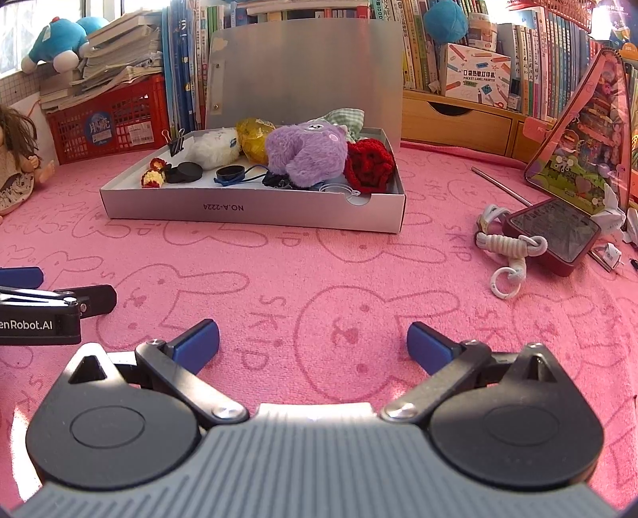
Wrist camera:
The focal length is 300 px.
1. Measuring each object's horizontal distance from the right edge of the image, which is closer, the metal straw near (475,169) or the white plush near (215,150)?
the metal straw
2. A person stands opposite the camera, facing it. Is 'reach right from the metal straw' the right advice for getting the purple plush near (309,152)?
yes
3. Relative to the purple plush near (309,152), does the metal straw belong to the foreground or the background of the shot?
the background
